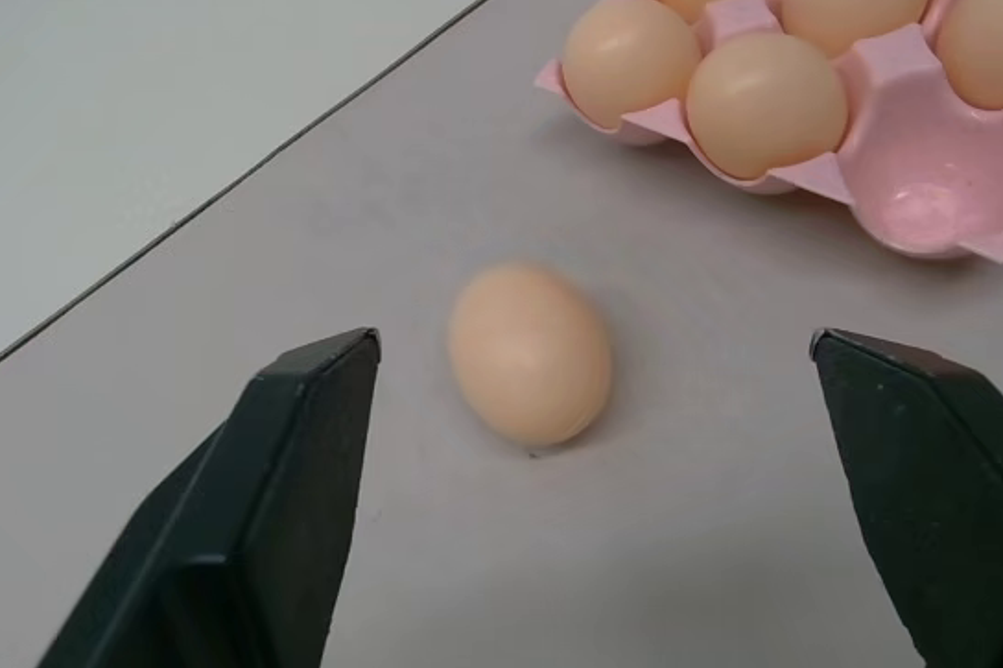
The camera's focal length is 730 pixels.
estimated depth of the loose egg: 7 inches
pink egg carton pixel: (x=944, y=179)
